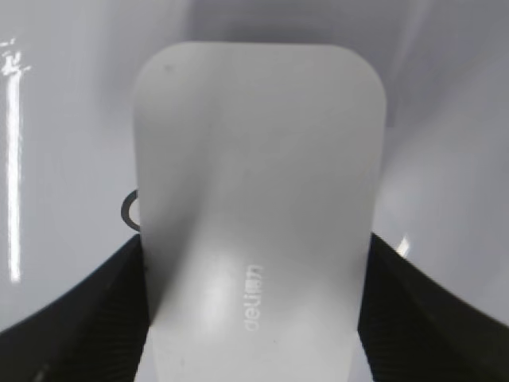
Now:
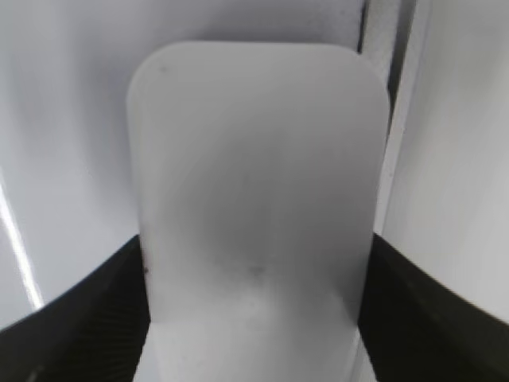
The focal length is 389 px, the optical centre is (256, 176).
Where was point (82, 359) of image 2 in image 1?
on the gripper
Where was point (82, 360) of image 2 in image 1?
on the gripper
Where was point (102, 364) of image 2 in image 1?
on the gripper
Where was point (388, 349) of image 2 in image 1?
on the gripper
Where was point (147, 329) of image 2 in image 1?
on the gripper
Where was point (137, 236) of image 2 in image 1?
on the gripper
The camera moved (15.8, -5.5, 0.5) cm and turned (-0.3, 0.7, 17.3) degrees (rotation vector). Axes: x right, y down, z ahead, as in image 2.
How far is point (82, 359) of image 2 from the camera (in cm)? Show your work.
Match in image 1: it moves with the camera, so can't triangulate
Estimated depth ~ 6.9 cm
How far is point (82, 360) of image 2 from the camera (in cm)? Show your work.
Match in image 1: it moves with the camera, so can't triangulate
Estimated depth ~ 6.9 cm
